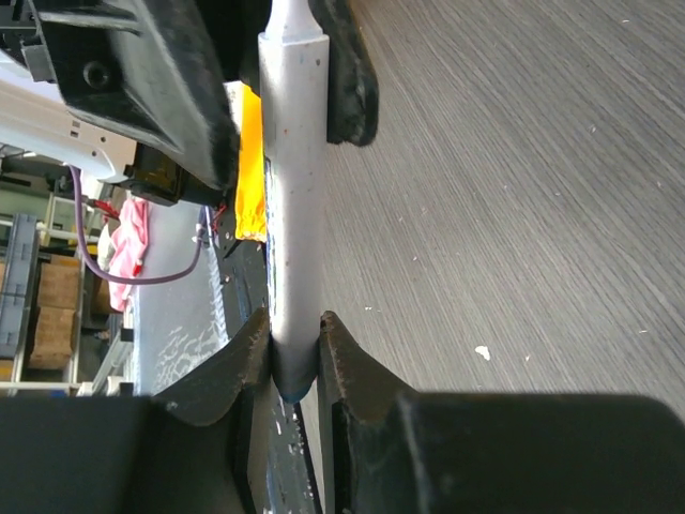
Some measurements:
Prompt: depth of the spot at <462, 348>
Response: 28.6 cm.

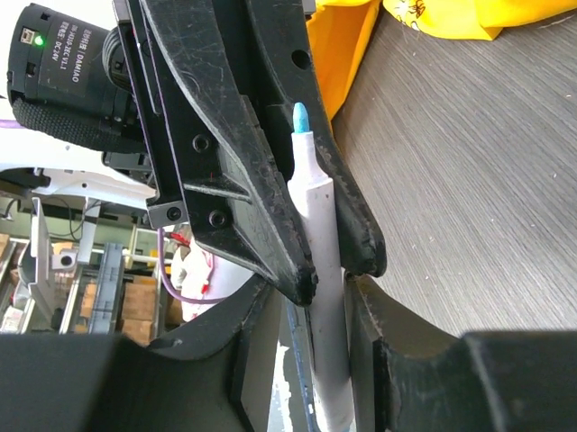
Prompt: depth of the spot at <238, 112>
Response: 12.0 cm.

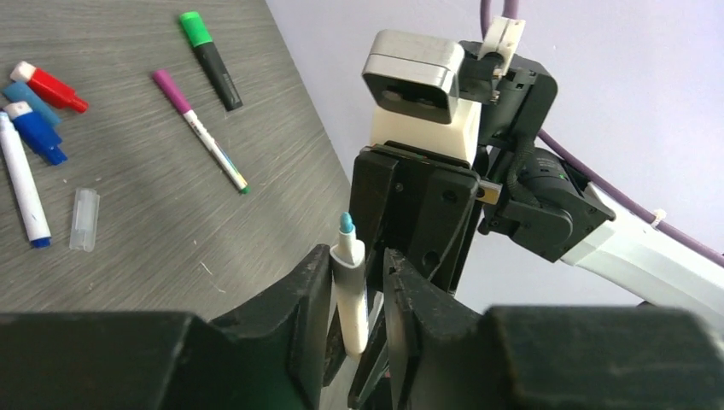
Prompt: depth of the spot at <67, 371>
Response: 3.1 cm.

